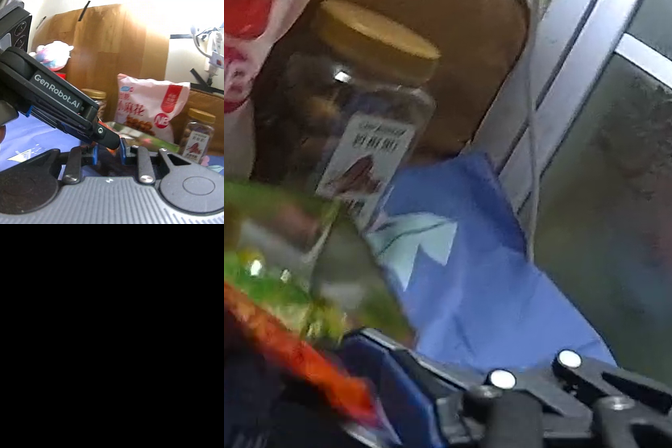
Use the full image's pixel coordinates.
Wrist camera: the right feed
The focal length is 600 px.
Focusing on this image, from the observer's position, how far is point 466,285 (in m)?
0.461

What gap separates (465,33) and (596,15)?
0.519 ft

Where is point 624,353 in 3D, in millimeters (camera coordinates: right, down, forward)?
(187, 131, 594)

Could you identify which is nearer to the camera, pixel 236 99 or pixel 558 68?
pixel 236 99

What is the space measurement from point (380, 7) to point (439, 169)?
0.205m

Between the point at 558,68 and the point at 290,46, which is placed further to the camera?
the point at 558,68

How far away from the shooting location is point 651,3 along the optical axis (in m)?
0.562

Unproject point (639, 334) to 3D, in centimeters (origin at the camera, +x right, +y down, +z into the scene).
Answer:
(19.8, 11.0, 58.5)

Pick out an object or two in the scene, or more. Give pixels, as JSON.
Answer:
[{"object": "red snack packet", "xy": [241, 316]}]

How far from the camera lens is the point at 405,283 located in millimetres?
434

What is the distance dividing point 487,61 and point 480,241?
184mm

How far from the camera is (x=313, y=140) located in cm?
38.4

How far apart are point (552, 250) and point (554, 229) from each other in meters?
0.023

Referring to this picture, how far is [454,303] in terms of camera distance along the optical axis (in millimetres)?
426

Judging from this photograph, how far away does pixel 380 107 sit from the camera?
387 mm

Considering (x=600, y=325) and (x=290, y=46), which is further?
(x=600, y=325)

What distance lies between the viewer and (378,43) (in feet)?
1.212

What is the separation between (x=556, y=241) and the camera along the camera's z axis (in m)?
0.644
